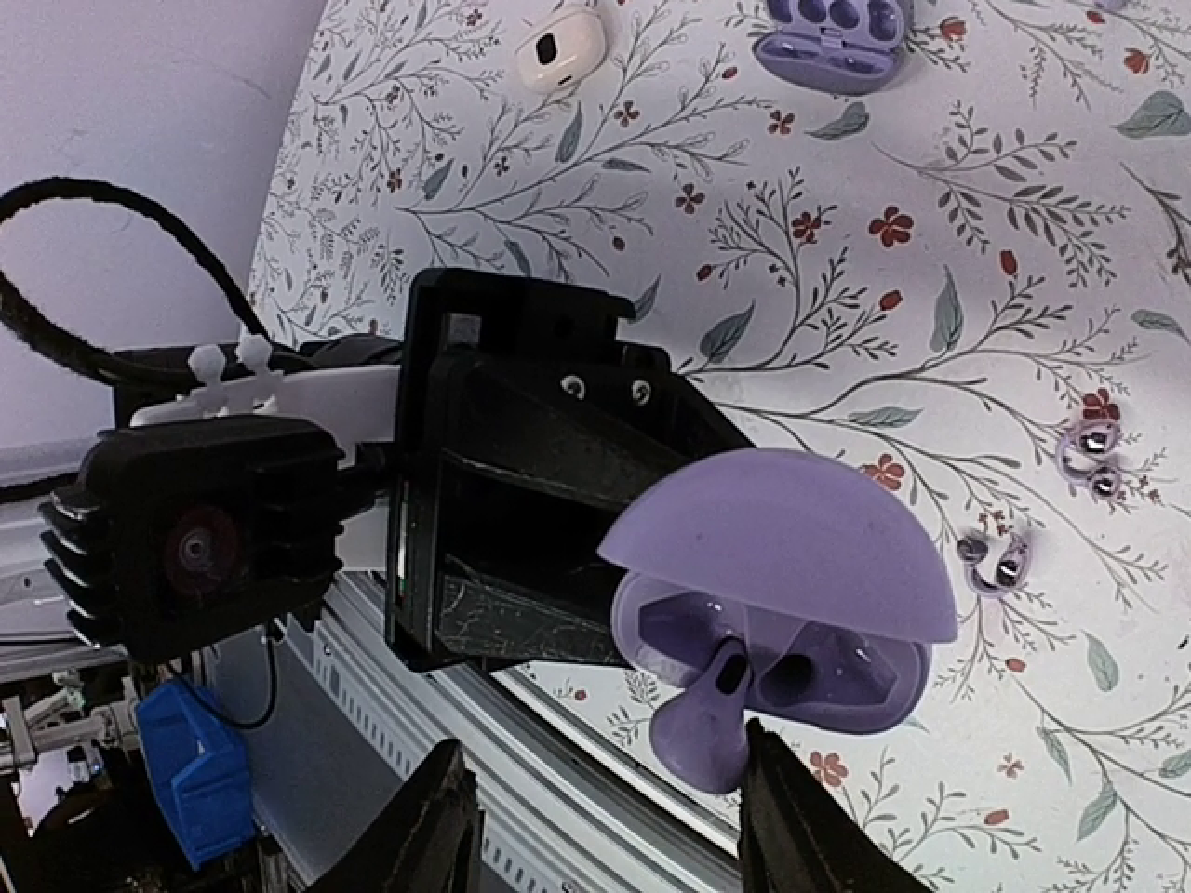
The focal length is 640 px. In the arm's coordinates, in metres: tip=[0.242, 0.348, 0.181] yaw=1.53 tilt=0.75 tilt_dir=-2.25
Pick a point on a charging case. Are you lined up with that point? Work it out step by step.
Charging case: at (829, 45)
Spot straight below the gripper: (870, 561)
Gap right in the image ≈ 0.005 m (measured in the arm's xy plane; from this camera angle, the point appears left of the landing spot)
Gap up in the image ≈ 0.207 m
Image right, in the arm's axes = (cos(yaw), sin(yaw)) = (cos(1.53), sin(1.53)) = (0.041, 0.999)
Image up, in the arm's axes = (-sin(yaw), cos(yaw)) = (-0.999, 0.041)
Move = gap right × image right + gap up × image up = 0.005 × (0.041, 0.999) + 0.207 × (-0.999, 0.041) = (-0.207, 0.013) m
Target = tip + move = (0.242, 0.348) + (-0.207, 0.013) = (0.035, 0.361) m
Length of the move = √((-0.207)² + 0.013²) = 0.207 m
Lined up (within 0.02 m)? 0.207 ≥ 0.02, so no
